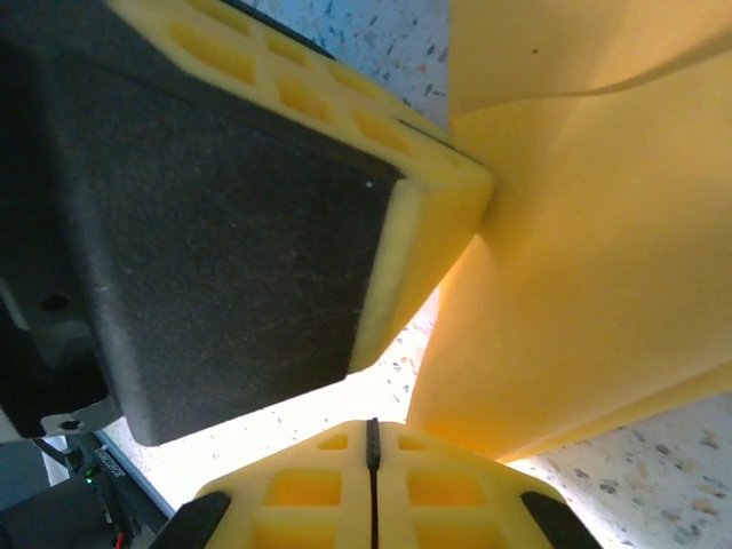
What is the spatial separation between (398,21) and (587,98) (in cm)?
4.2

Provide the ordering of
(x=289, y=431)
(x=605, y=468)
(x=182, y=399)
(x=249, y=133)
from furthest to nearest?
(x=289, y=431) → (x=605, y=468) → (x=182, y=399) → (x=249, y=133)

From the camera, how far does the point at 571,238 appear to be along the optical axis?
0.08m

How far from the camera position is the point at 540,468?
0.09 meters

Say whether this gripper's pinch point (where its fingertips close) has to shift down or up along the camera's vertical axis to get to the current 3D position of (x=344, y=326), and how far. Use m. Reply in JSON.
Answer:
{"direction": "up", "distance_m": 0.028}

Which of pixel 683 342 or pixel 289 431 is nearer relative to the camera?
pixel 683 342

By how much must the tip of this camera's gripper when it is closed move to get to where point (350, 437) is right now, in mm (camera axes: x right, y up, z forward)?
(-5, 6, -12)

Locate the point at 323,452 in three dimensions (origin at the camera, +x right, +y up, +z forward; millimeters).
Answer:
(-8, -29, 75)

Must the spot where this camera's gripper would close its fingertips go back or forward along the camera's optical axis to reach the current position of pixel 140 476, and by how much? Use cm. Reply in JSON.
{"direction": "forward", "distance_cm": 21.4}

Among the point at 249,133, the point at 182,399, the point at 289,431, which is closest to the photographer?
the point at 249,133

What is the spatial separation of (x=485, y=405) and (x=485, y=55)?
2.69 inches

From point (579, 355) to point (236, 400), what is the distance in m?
0.06

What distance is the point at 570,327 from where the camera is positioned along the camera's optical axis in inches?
3.12

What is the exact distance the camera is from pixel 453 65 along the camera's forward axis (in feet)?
0.28

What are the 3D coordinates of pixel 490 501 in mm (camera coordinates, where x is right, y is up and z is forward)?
(17, -30, 61)

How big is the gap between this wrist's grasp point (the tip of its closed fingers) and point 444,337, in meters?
0.03

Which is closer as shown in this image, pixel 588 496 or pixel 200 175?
pixel 200 175

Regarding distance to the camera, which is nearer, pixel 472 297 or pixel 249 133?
pixel 249 133

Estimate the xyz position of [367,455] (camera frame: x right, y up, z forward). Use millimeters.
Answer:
(0, -29, 73)

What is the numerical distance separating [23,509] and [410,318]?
358mm

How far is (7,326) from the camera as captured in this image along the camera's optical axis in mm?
61

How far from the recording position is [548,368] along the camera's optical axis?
0.08m

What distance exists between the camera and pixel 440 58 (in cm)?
8.7

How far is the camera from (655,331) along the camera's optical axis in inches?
2.77

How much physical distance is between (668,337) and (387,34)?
0.08 m

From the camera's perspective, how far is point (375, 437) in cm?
8.0
